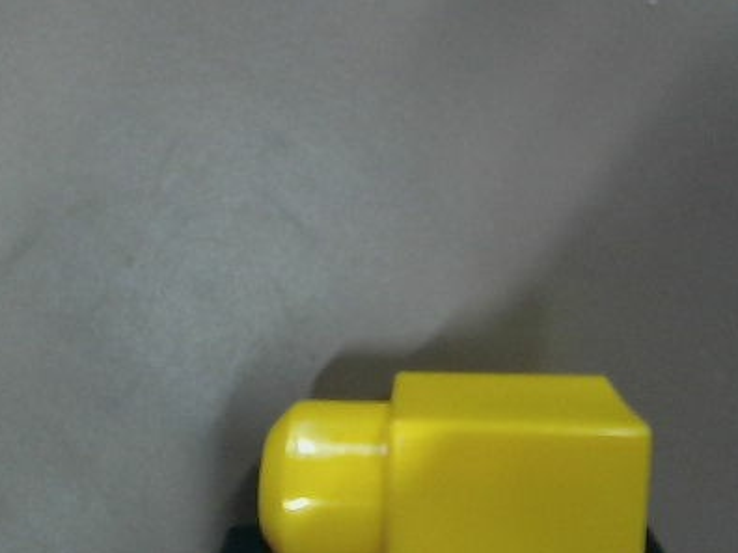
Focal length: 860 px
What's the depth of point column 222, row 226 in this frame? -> 16.2 cm
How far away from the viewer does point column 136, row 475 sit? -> 17.0 cm
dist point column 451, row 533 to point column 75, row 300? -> 8.5 cm
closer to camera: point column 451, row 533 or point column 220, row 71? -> Point column 451, row 533
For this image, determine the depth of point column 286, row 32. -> 15.6 cm
